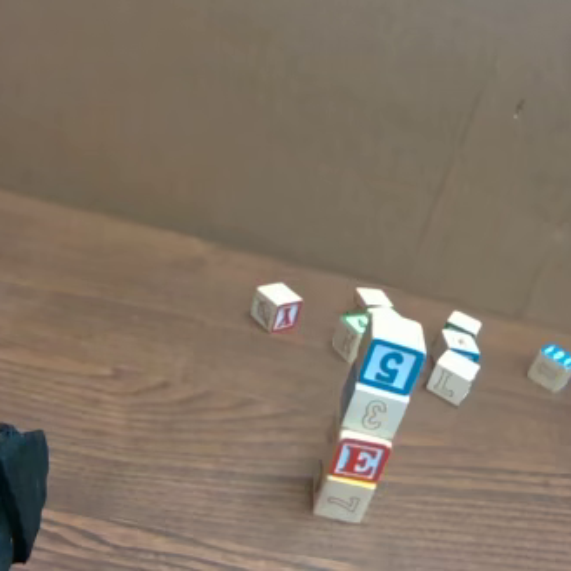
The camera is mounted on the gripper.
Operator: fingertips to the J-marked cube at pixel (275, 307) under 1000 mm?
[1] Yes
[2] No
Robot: 1
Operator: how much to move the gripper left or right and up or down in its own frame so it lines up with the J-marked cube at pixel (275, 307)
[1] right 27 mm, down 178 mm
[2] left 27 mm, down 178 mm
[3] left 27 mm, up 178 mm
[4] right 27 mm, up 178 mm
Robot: 2
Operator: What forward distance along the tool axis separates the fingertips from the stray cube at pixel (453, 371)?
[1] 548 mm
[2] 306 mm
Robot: 2
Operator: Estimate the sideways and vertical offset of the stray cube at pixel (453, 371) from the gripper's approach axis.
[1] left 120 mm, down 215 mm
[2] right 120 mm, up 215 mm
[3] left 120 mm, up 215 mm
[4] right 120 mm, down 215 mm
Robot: 4
